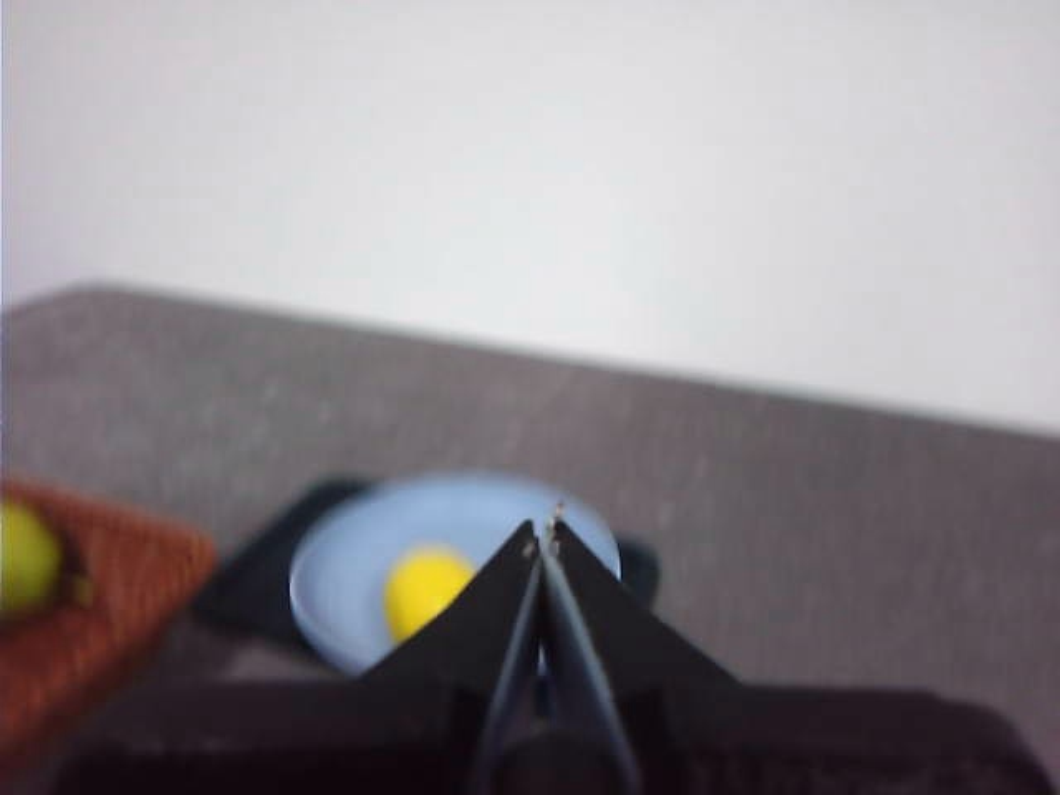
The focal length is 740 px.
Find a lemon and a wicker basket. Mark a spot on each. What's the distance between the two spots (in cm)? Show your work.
Lemon: pixel (424, 580), depth: about 41.1 cm
Wicker basket: pixel (45, 691), depth: about 32.5 cm
Offset across the image: about 15.4 cm
Depth offset = 41.1 - 32.5 = 8.6 cm
Distance = sqrt(offset across the image^2 + depth offset^2) = sqrt(15.4^2 + 8.6^2) = 17.6 cm
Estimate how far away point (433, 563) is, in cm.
42.1
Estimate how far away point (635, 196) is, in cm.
76.1
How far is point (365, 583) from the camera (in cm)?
47.6
